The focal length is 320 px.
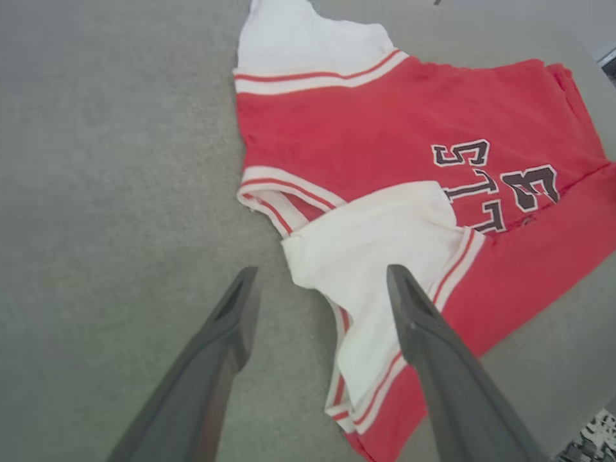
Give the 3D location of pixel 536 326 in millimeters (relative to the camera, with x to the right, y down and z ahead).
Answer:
(187, 79, 246)

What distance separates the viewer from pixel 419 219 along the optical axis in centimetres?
21.7

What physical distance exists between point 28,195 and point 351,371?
19.8 cm

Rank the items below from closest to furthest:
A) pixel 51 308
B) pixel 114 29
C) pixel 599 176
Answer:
pixel 51 308
pixel 114 29
pixel 599 176

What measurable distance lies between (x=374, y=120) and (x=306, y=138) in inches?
2.41

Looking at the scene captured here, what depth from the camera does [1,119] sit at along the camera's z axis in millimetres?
185

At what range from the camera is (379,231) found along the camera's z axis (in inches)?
8.07

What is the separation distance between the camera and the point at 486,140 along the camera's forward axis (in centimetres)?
28.1

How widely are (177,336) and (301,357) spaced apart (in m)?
0.068

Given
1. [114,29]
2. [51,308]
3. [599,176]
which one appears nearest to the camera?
[51,308]

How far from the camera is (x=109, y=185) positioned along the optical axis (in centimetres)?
18.6

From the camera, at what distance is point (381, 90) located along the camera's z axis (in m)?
0.259

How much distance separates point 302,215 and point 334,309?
6.1 centimetres

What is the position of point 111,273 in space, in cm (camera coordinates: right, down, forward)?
(-10.3, 2.2, 17.2)

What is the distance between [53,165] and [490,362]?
0.310 metres

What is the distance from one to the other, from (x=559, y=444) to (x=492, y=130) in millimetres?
272

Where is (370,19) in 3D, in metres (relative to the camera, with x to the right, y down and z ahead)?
(0.064, -0.218, 0.311)

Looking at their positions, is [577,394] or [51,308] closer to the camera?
[51,308]

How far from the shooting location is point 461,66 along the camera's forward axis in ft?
1.056

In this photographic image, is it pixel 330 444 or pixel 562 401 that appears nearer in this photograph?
pixel 330 444

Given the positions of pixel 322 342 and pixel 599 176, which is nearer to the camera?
pixel 322 342

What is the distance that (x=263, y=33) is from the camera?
0.809 feet

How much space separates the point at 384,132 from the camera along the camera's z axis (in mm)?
243
